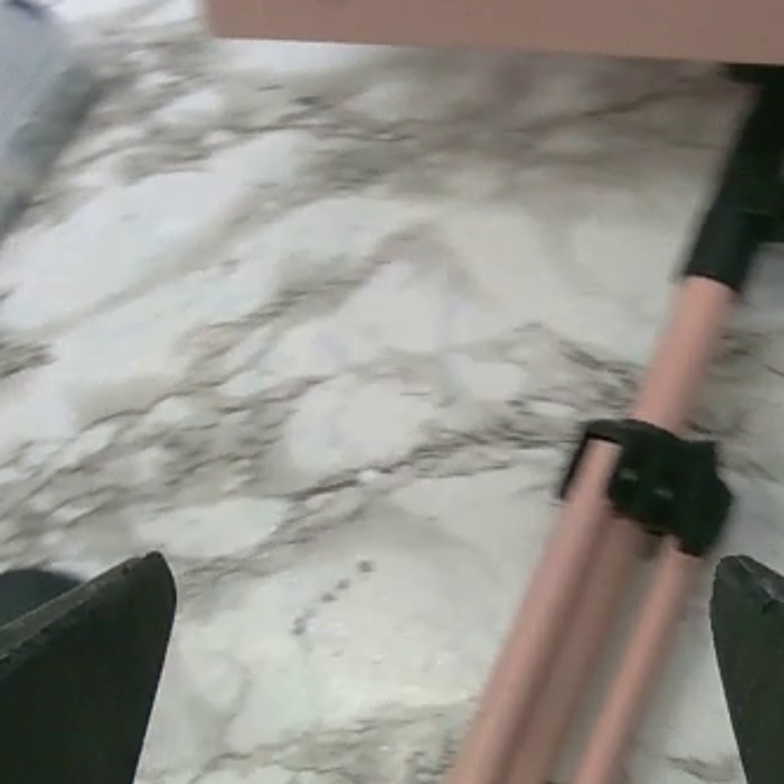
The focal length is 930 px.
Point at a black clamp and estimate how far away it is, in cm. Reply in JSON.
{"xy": [667, 486], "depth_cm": 28.0}
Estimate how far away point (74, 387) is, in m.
0.441
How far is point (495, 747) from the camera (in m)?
0.281
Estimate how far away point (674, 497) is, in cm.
27.9
